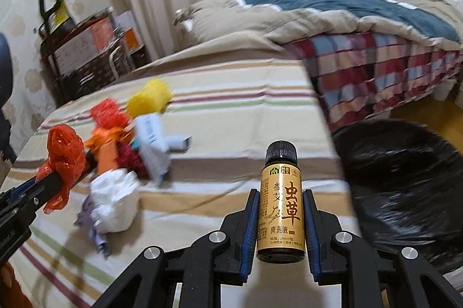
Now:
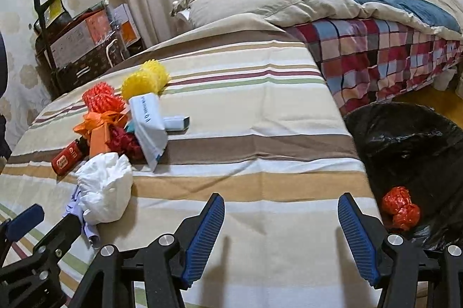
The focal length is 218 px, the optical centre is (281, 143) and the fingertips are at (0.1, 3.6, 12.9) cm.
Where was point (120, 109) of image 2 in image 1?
[125, 124]
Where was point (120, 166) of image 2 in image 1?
[127, 182]
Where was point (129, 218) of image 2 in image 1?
[135, 228]
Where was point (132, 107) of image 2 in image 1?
[137, 125]
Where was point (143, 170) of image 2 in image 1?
[148, 186]
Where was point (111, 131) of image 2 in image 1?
[118, 149]
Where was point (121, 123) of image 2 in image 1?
[126, 140]
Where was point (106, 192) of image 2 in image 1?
[116, 205]
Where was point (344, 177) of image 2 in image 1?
[329, 197]
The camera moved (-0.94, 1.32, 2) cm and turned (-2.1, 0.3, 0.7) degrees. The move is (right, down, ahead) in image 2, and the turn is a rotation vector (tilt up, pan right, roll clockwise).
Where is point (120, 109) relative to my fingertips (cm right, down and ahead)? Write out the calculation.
In image 1: (125, 124)
Lens distortion: too large to triangulate
Depth ≈ 24.1 cm
Right of the camera ≈ -22.7 cm
Down from the camera ≈ -4.8 cm
Offset = (right, down, depth) − fingertips = (-22.7, -4.8, 24.1) − (0.1, 3.6, 12.9) = (-22.8, -8.4, 11.2) cm
Would the fingertips close on that exact spot? no
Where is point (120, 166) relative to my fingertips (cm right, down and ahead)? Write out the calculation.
In image 1: (127, 182)
Lens distortion: too large to triangulate
Depth ≈ 13.8 cm
Right of the camera ≈ -12.9 cm
Down from the camera ≈ 1.9 cm
Offset = (right, down, depth) − fingertips = (-12.9, 1.9, 13.8) − (0.1, 3.6, 12.9) = (-13.0, -1.7, 0.9) cm
Would the fingertips close on that exact spot? no
